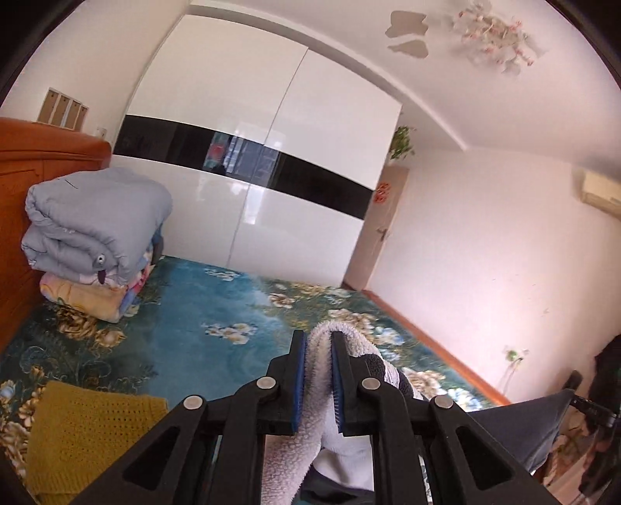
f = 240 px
<question>the depth at the spot at pixel [211, 355], in cm?</question>
<answer>~72 centimetres.</answer>
<question>Give me the depth of the spot at pixel [193, 207]. [cm]</question>
<answer>~147 centimetres.</answer>
<question>Please tell me the depth of the spot at pixel [391, 212] as seen from the camera. [cm]</question>
<answer>~317 centimetres.</answer>
